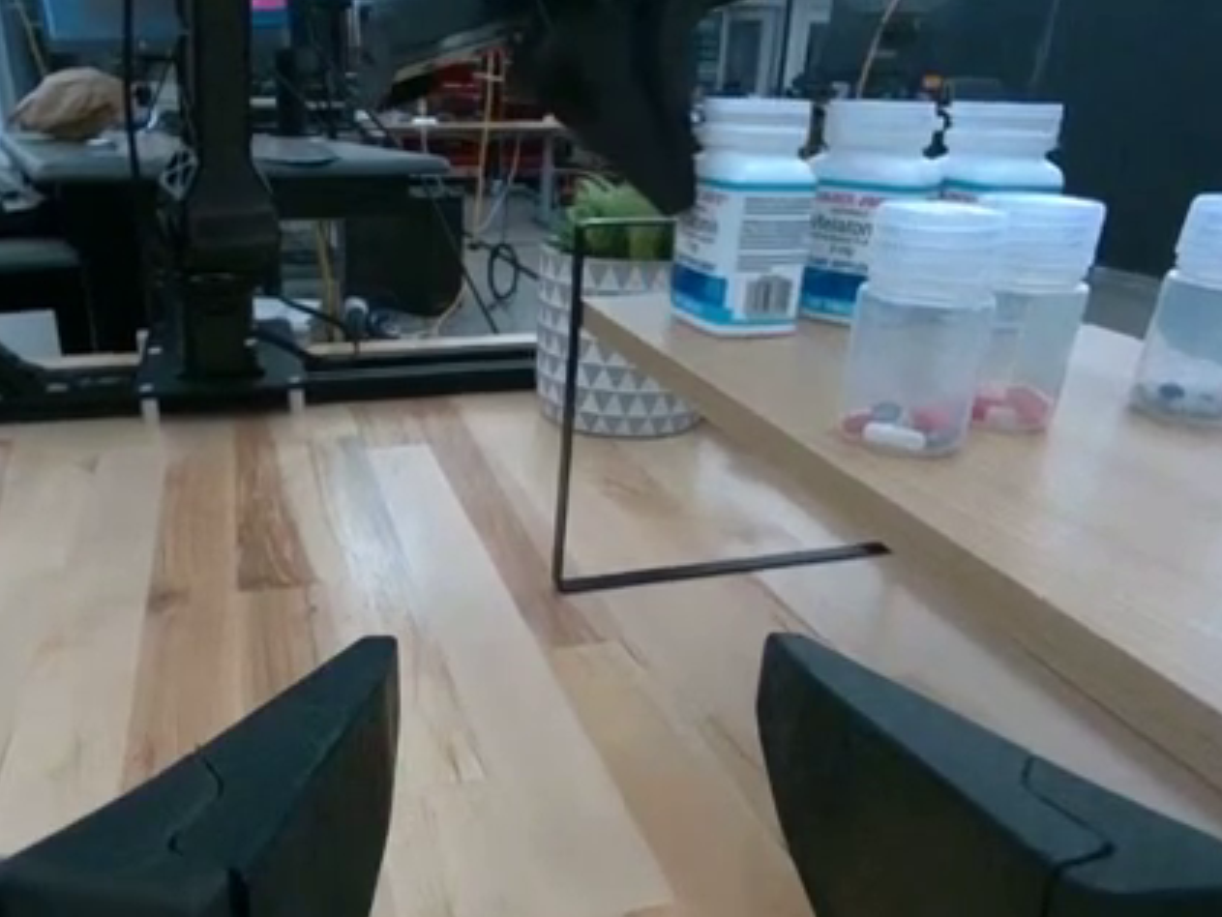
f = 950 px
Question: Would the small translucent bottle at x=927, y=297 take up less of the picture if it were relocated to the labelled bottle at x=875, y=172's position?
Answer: yes

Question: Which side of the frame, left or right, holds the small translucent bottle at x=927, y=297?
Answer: right

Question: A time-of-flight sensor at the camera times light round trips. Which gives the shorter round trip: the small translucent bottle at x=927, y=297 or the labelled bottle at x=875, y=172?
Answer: the small translucent bottle

